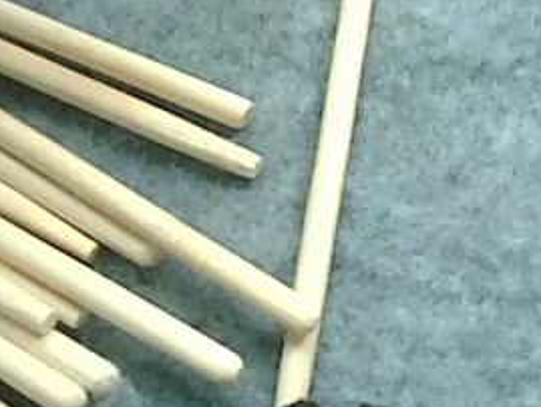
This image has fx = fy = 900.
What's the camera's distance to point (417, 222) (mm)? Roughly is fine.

158 millimeters.

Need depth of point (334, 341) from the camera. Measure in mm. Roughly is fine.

153 millimeters.

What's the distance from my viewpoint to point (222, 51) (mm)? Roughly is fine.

173 millimeters.

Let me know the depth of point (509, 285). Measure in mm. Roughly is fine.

152 millimeters.

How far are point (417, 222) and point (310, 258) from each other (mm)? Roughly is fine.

20 millimeters.

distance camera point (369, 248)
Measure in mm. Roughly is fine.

157 millimeters.

